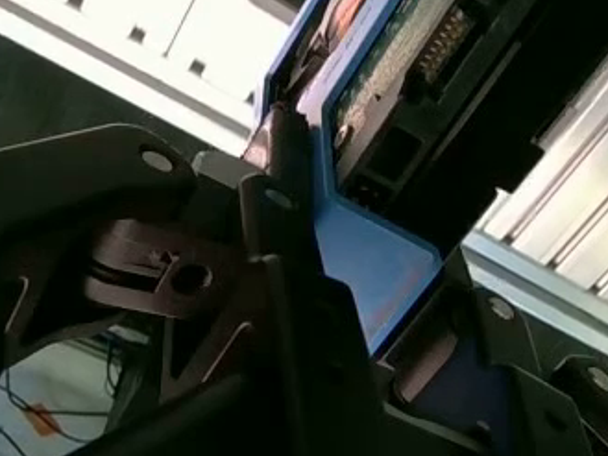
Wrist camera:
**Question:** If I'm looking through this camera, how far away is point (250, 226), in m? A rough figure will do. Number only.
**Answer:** 0.11

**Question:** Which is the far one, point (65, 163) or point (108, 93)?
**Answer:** point (108, 93)

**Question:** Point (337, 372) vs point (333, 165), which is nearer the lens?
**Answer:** point (337, 372)

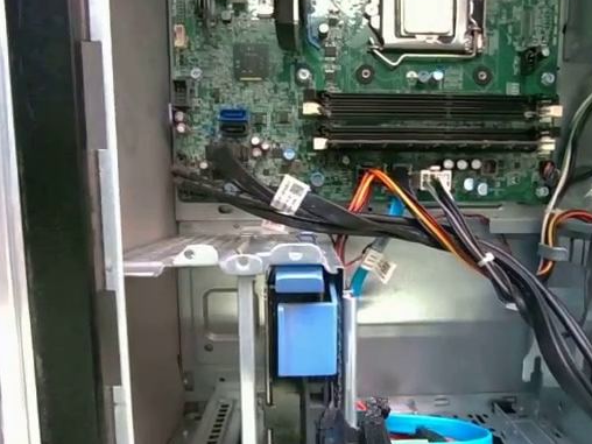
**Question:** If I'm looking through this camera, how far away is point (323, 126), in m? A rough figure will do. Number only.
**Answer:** 0.28

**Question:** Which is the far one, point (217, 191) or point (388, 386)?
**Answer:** point (388, 386)

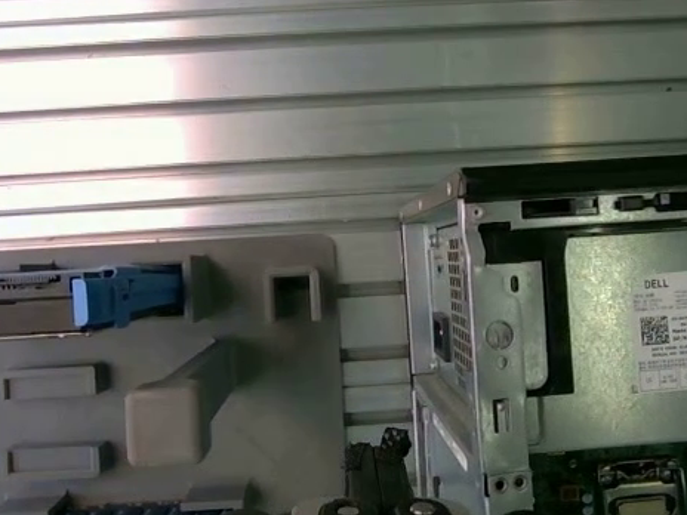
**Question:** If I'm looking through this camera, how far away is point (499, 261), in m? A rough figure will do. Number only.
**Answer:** 0.20

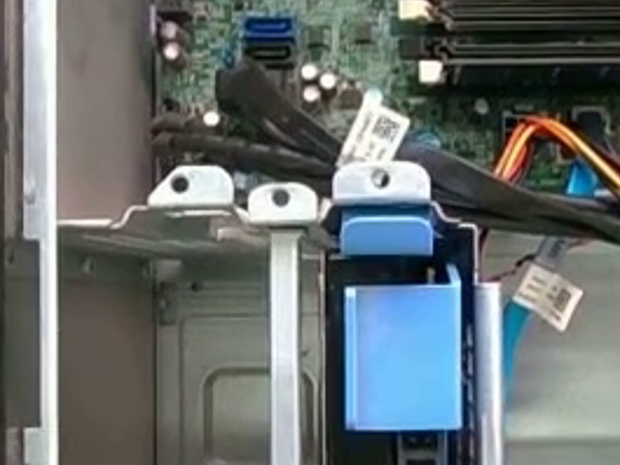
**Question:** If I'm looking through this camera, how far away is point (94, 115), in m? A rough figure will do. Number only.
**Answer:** 0.25

